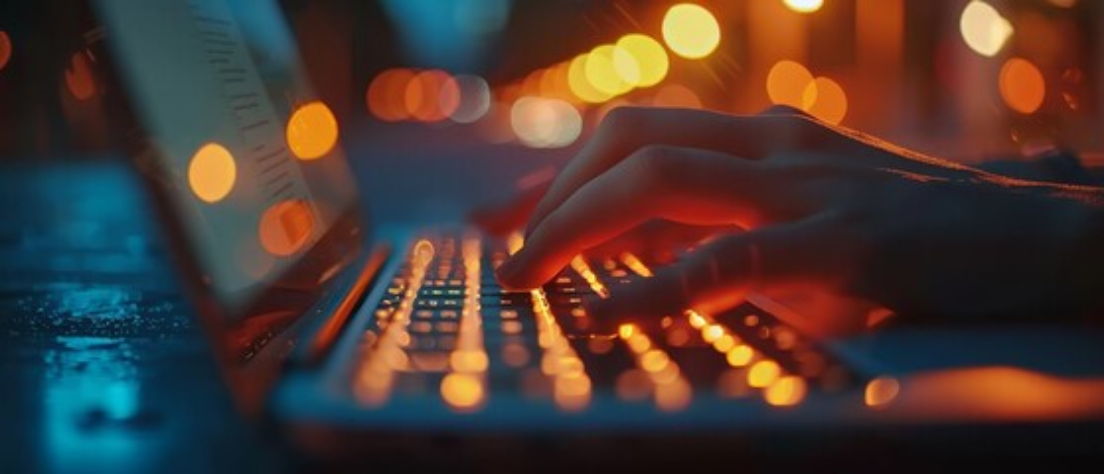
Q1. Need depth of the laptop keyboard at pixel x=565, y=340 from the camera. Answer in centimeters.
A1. 57.2

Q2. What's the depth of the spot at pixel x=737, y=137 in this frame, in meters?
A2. 0.694

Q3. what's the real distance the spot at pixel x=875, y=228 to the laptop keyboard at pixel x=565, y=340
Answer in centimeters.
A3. 11.6

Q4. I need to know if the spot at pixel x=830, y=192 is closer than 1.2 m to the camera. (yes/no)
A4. Yes.

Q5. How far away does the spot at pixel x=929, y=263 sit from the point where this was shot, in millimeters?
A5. 616

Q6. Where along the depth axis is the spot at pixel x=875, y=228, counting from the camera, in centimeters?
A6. 62.1

